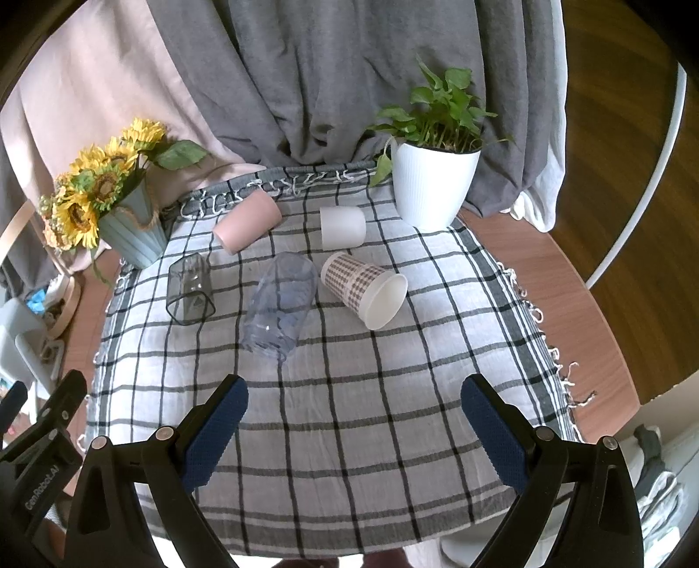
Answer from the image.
Q: if the fingers only open to 0.025 meters, is the checked paper cup located at 372,290 narrow enough for them? Format: JSON
A: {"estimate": false}
Q: If the checked paper cup located at 372,290 were picked up and set down at the sunflower pot located at 132,227, which way would it have moved across the image: left or right? Format: JSON
A: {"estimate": "left"}
Q: Okay, so there's the checked cloth located at 355,450. Is the white cup located at 343,225 farther from the camera than that, or closer? Format: JSON
A: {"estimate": "farther"}
Q: Imagine someone sliding the sunflower pot located at 132,227 over to the checked cloth located at 355,450. Right or left, in the image? Format: JSON
A: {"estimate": "right"}
Q: In the image, going from the white plant pot located at 430,180 to the checked paper cup located at 372,290, is the direction up or down? Format: JSON
A: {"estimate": "down"}
